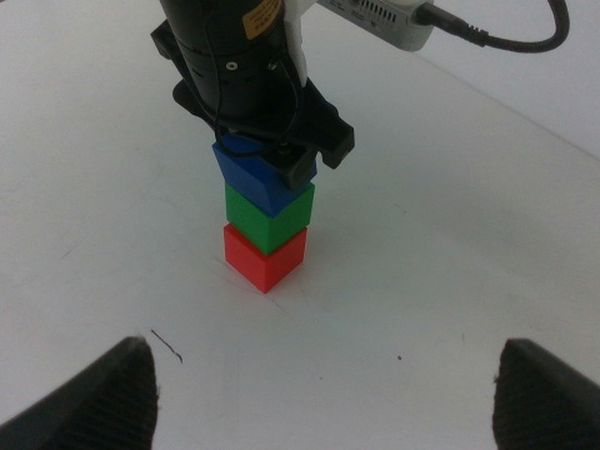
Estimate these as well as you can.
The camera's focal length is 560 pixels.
Does the green cube lie closer than 20 in to the tips of the claw?

yes

